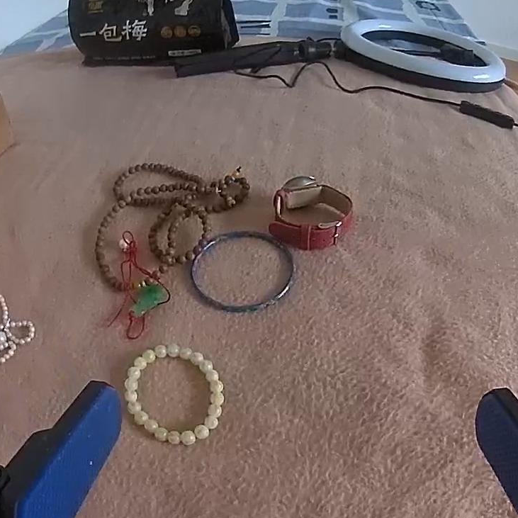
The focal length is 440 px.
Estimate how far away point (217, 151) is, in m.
0.395
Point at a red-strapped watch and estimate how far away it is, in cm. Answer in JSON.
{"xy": [300, 190], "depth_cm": 33.2}
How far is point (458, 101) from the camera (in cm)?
49.6
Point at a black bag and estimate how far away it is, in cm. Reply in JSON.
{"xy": [151, 11], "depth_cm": 49.2}
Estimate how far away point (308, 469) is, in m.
0.210
